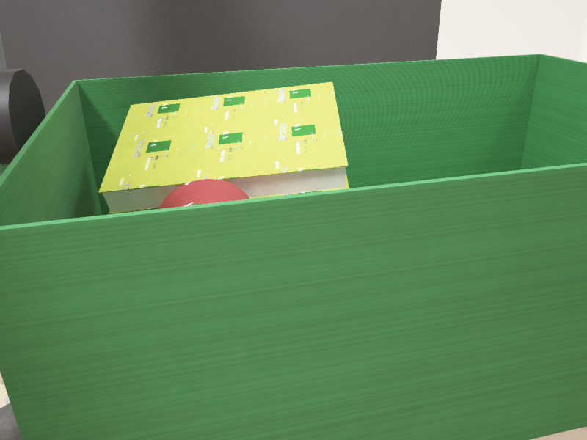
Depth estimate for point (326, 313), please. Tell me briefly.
Approximately 30.4 cm.
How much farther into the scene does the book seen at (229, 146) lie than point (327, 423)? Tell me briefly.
The gap is 13.6 cm.
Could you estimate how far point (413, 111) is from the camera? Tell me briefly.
About 69.9 cm.
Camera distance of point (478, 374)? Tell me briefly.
Close to 35.6 cm.
